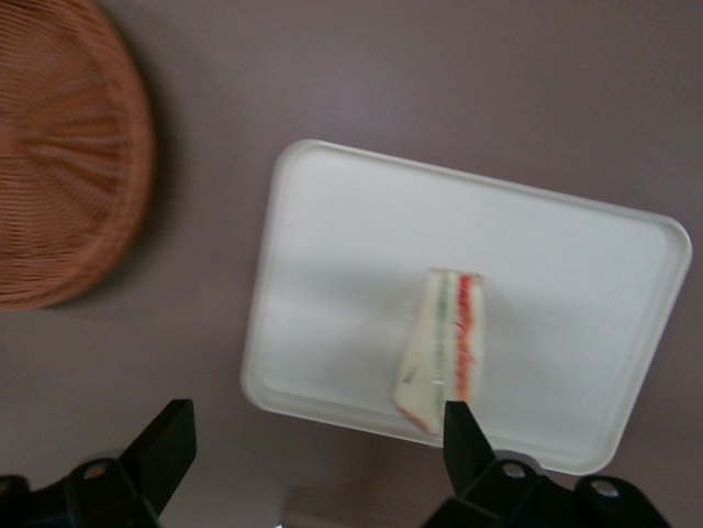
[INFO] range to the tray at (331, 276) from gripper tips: 244 mm
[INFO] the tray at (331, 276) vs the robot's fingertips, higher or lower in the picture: higher
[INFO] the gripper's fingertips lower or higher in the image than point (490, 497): higher
